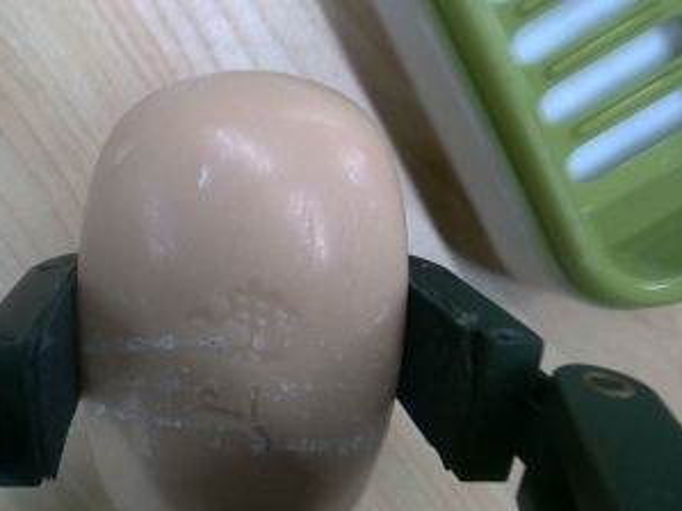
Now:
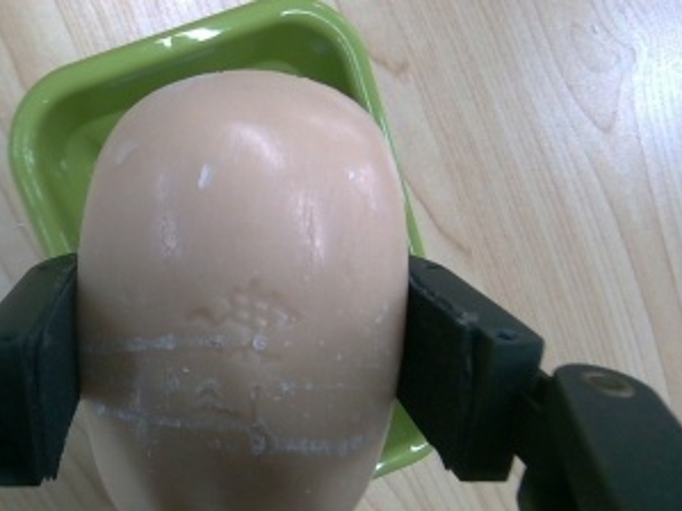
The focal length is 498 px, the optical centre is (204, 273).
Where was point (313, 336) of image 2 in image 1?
moved
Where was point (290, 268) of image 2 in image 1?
moved
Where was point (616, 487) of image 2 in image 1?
on the gripper
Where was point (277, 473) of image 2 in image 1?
moved
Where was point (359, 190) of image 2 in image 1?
moved
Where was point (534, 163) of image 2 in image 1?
out of view
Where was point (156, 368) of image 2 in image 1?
moved
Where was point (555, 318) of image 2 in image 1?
out of view
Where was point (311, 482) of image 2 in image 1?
moved
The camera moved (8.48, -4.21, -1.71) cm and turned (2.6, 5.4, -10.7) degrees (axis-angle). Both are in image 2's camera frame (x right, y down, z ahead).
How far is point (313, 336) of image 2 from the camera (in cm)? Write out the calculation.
Same point in image 1: it moved, so can't triangulate
Depth: about 7.6 cm
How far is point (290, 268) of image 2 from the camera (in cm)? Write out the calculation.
Same point in image 1: it moved, so can't triangulate
Depth: about 7.3 cm
